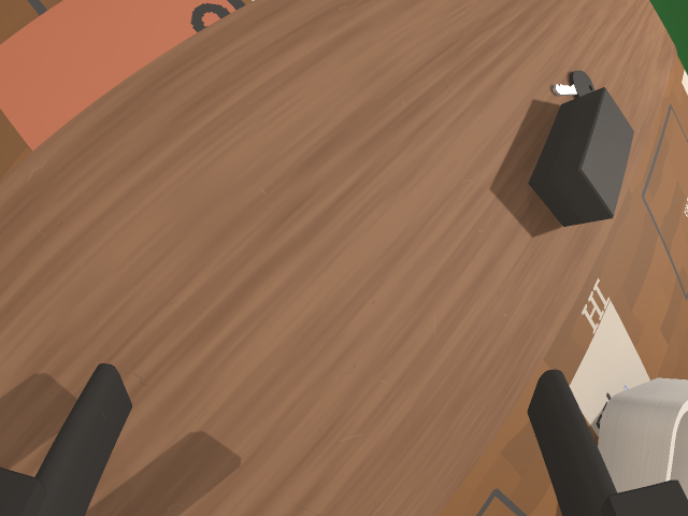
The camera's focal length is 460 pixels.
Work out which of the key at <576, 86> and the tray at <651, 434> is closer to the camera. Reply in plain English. The tray is in front.
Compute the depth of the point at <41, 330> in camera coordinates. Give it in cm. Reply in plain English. The camera is 11.4 centimetres from the point at <41, 330>.
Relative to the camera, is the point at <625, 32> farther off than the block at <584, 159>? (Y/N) Y
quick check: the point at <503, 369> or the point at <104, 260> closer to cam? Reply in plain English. Looks like the point at <104, 260>.
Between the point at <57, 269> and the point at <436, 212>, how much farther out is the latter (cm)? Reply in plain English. Something like 6.2 centimetres.
